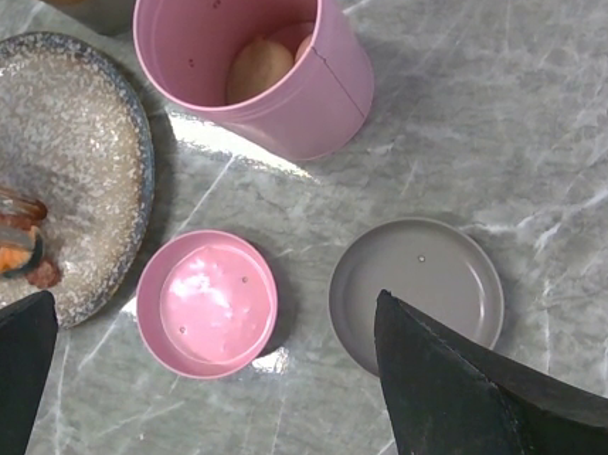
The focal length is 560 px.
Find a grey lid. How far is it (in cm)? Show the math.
Location: (421, 260)
Endpoints: (329, 310), (496, 271)
Size in pixels = √((496 − 329)² + (310 − 271)²) = 171 px
True size ≈ 11.1 cm
Distance from the camera = focal length × true size ÷ size in pixels = 560 × 11.1 ÷ 171 = 36.4 cm
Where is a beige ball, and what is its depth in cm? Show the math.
Location: (260, 65)
Endpoints: (225, 91), (284, 46)
Size in pixels = √((284 − 225)² + (91 − 46)²) = 74 px
True size ≈ 5.3 cm
Distance from the camera = focal length × true size ÷ size in pixels = 560 × 5.3 ÷ 74 = 40.1 cm
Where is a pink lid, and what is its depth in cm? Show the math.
Location: (207, 295)
Endpoints: (207, 231), (207, 377)
Size in pixels = 377 − 231 = 146 px
True size ≈ 11.1 cm
Distance from the camera = focal length × true size ÷ size in pixels = 560 × 11.1 ÷ 146 = 42.6 cm
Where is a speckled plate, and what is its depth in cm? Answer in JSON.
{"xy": [43, 119], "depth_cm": 51.4}
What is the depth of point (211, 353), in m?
0.435
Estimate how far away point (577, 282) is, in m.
0.354
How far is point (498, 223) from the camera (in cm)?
37.3
